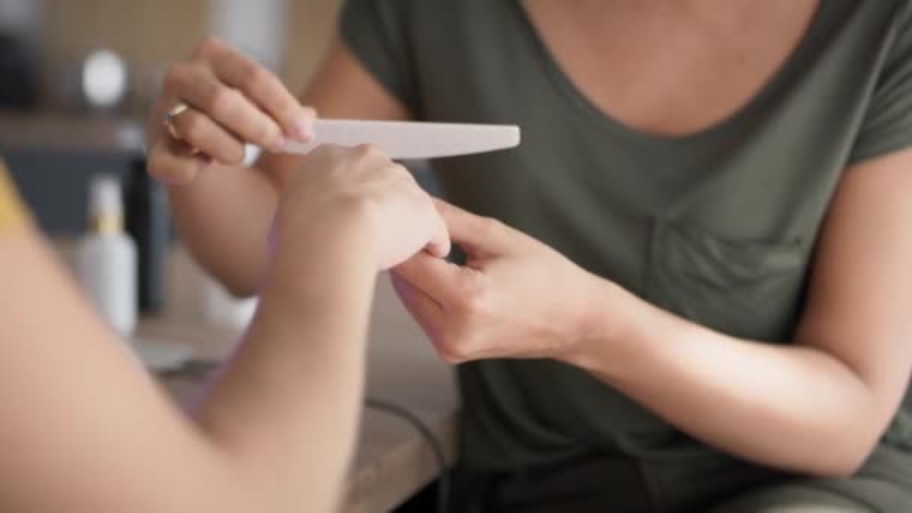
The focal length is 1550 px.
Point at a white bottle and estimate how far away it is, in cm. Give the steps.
Position in the image: (108, 258)
Edge pixels: (99, 176), (120, 335)
Apparent span = sqrt((120 - 99)**2 + (335 - 176)**2) = 160 px
True span ~ 14.2 cm
Distance from the camera = focal length * true span / apparent span = 1550 * 14.2 / 160 = 137.6 cm
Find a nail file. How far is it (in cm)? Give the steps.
Position in the image: (410, 137)
Edge pixels: (290, 143), (518, 140)
Apparent span = sqrt((518 - 290)**2 + (143 - 140)**2) = 228 px
True span ~ 14.6 cm
Distance from the camera = focal length * true span / apparent span = 1550 * 14.6 / 228 = 99.3 cm
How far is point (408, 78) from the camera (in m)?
1.23
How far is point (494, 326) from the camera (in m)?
0.95
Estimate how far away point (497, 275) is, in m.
0.95
